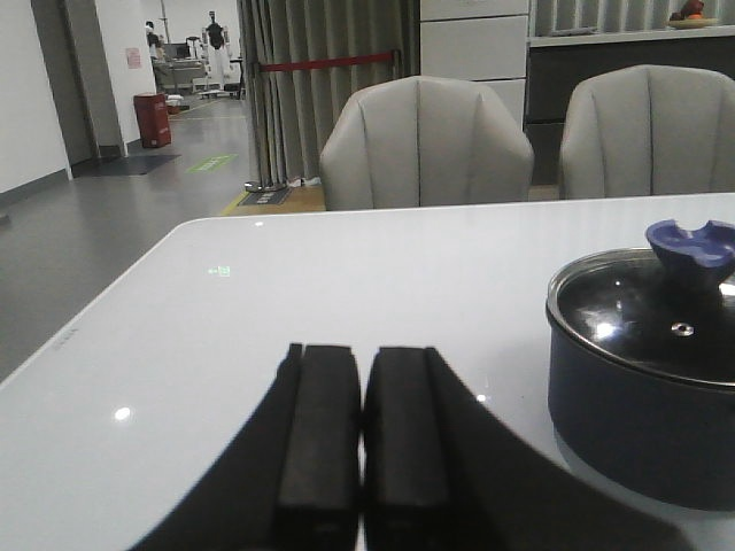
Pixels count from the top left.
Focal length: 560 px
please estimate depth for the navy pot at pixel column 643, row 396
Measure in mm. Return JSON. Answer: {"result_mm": 301}
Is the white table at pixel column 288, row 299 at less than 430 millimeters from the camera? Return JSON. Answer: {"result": false}
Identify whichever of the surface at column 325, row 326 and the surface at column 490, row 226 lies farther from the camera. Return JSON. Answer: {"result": "surface at column 490, row 226"}
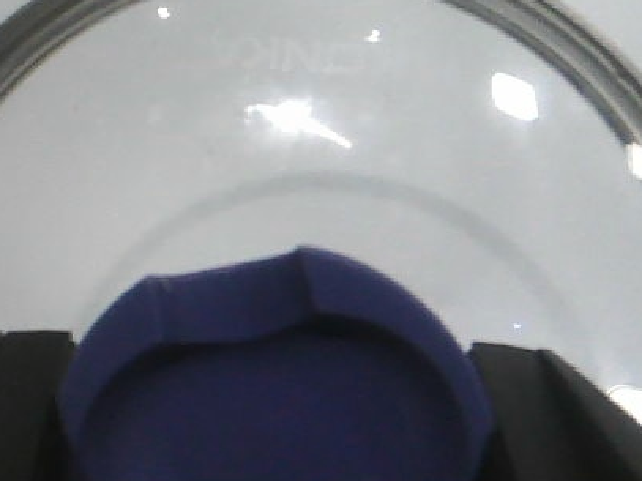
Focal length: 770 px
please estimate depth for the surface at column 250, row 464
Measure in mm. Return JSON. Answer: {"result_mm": 86}
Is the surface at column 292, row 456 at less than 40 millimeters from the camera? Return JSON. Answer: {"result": false}
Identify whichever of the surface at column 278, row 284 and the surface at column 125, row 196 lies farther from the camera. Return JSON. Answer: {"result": "surface at column 125, row 196"}
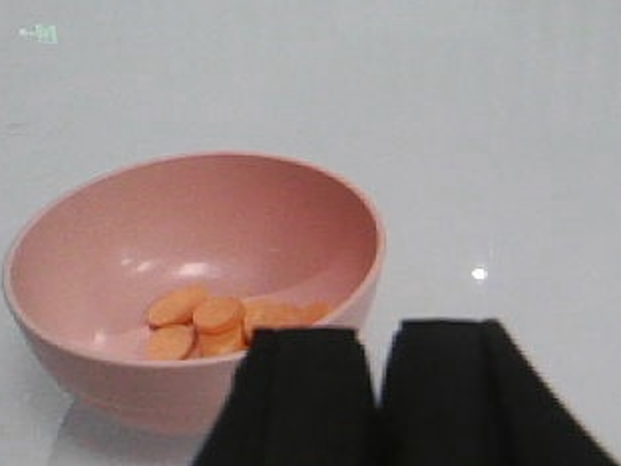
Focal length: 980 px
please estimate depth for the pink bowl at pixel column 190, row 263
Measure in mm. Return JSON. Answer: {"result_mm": 426}
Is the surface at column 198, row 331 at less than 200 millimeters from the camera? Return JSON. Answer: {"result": false}
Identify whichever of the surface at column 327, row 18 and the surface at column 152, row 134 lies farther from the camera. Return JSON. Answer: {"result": "surface at column 327, row 18"}
